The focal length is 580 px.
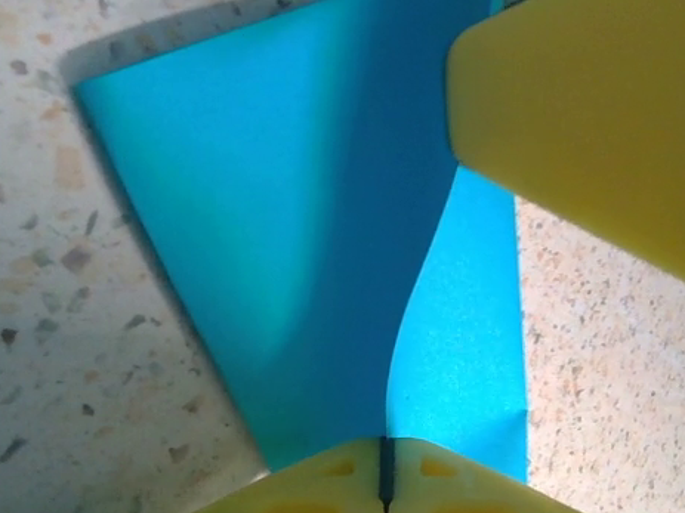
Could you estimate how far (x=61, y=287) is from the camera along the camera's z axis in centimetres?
7.4

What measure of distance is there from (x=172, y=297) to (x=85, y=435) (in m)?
0.021

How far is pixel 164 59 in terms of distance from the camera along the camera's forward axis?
77mm

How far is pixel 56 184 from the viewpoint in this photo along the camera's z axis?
7.3 cm

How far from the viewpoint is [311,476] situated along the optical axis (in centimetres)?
7.6

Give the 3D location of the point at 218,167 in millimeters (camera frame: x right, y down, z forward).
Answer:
(-17, -13, 83)

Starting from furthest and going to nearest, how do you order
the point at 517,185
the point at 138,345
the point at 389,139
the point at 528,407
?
the point at 528,407 → the point at 389,139 → the point at 138,345 → the point at 517,185

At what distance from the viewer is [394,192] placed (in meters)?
0.104

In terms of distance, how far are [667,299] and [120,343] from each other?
21.5 cm

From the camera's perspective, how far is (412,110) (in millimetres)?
104

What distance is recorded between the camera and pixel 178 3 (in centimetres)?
8.0

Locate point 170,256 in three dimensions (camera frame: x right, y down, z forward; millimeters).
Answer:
(-23, 0, 81)

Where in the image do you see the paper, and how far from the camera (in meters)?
(292, 231), 0.091 meters

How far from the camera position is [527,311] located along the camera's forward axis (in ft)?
0.493

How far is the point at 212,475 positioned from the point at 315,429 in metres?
0.018

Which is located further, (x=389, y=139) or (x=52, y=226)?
(x=389, y=139)

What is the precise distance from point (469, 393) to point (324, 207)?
60 millimetres

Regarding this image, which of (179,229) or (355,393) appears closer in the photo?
(179,229)
